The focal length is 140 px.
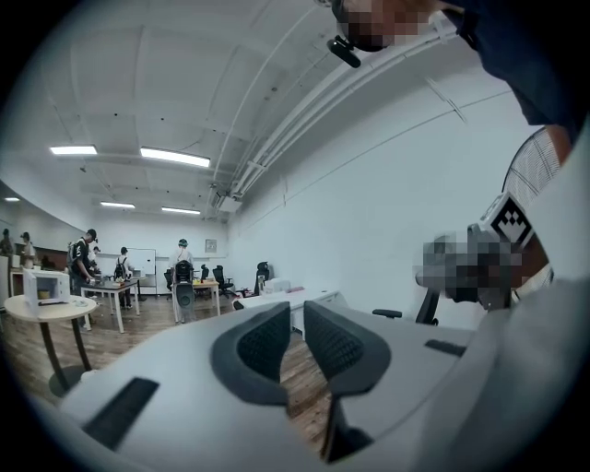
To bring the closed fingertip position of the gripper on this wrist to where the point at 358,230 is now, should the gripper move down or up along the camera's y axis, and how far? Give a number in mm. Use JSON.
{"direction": "up", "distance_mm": 98}

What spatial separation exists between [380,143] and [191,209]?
4741mm

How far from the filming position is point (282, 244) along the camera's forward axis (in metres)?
2.31

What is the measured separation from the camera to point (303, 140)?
6.630 feet

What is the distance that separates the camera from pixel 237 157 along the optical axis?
285.0cm

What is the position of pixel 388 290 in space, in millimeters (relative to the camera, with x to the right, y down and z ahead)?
(799, 481, 1035)

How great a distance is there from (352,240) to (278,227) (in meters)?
1.39

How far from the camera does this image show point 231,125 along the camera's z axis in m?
1.51

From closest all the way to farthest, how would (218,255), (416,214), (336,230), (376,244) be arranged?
(416,214) → (376,244) → (336,230) → (218,255)

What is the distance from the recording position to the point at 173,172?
8.578ft

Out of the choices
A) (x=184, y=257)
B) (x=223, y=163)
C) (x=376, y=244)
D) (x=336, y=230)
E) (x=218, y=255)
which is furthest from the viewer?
(x=218, y=255)

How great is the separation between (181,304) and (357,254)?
2747 millimetres

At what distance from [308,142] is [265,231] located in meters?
1.84

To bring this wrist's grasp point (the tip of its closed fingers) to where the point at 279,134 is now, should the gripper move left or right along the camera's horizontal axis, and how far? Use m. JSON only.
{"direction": "left", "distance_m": 0.222}

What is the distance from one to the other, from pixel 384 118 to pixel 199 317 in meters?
4.38

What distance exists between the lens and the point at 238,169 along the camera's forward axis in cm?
281.4

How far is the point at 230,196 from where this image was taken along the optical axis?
3.27m

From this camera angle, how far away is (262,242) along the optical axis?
289.8cm

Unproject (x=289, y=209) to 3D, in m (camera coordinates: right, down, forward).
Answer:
(-0.119, -0.415, 2.215)

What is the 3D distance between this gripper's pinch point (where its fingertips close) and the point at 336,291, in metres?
1.47

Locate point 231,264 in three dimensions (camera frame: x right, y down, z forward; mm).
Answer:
(-2355, 1048, 4773)

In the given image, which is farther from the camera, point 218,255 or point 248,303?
point 218,255

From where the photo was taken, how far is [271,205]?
266.1cm

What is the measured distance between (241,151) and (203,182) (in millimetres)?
1479

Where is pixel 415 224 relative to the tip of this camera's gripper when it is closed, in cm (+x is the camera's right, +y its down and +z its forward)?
(93.3, -14.1, 79.7)

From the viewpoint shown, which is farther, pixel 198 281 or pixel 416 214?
pixel 198 281

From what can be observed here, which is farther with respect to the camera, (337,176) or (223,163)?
(223,163)
